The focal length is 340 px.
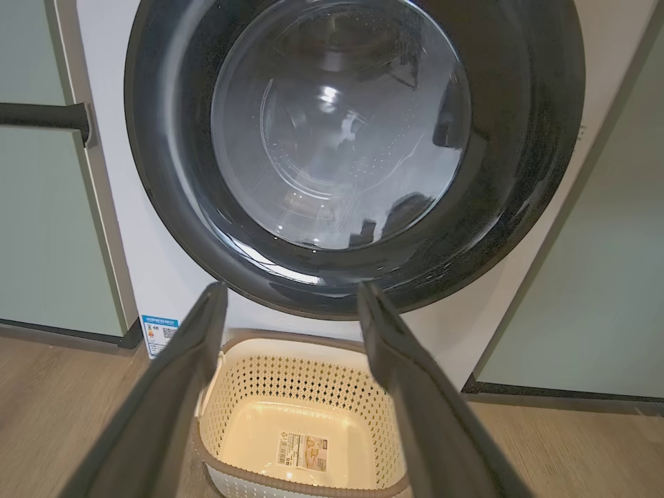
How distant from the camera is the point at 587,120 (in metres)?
0.386

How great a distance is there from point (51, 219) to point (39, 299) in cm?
20.1

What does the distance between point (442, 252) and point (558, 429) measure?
1.642 ft

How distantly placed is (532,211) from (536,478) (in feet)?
1.560

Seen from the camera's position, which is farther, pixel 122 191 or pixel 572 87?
pixel 122 191

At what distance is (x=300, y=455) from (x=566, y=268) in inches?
19.19

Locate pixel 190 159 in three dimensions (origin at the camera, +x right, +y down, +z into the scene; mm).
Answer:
(-178, -113, 405)

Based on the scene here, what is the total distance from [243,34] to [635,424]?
3.219 feet

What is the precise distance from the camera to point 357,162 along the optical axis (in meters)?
0.427

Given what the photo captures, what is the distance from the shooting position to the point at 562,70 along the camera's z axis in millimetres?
322

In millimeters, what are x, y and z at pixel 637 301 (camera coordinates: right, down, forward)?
(449, 77, 530)

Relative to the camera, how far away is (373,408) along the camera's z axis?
0.585m

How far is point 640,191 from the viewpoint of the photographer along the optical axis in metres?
0.434

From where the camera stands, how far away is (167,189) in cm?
40.4

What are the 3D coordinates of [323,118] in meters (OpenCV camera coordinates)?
(-0.011, -0.157, 0.404)

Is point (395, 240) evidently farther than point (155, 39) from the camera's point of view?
Yes

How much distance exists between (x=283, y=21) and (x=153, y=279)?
417 mm

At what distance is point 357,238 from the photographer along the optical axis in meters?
0.464

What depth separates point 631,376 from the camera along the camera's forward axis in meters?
0.627

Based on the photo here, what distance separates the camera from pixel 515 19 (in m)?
0.303

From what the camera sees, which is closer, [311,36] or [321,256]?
[311,36]
